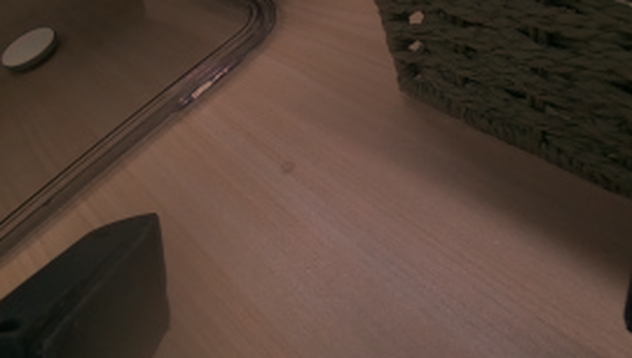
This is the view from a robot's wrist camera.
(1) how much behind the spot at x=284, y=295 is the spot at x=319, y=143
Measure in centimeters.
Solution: 3.7 cm
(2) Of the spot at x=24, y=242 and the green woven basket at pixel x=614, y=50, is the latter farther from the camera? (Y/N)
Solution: N
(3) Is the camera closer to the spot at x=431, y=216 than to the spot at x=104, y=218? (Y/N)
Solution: Y
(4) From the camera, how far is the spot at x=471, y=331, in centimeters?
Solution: 12.9 cm
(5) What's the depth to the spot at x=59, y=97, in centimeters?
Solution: 28.4 cm
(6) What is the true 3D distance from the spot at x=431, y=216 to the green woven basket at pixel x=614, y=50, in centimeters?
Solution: 6.8 cm
